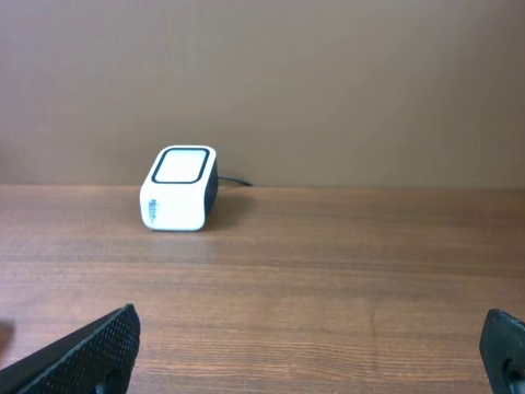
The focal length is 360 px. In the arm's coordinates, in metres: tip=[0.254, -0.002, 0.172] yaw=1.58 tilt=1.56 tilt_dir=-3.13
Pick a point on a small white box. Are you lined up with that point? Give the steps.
Small white box: at (178, 189)
Going straight down, the gripper lands: below the image
Gap right in the image ≈ -0.181 m
Gap up in the image ≈ 0.366 m
Image right, in the arm's axes = (cos(yaw), sin(yaw)) = (cos(1.58), sin(1.58)) = (-0.009, 1.000)
Image up, in the arm's axes = (-sin(yaw), cos(yaw)) = (-1.000, -0.009)
Move = gap right × image right + gap up × image up = -0.181 × (-0.009, 1.000) + 0.366 × (-1.000, -0.009) = (-0.364, -0.184) m
Target = tip + move = (0.254, -0.002) + (-0.364, -0.184) = (-0.110, -0.186) m
Distance to move = √((-0.364)² + (-0.184)²) = 0.408 m
Lined up (within 0.02 m)? 0.408 ≥ 0.02, so no
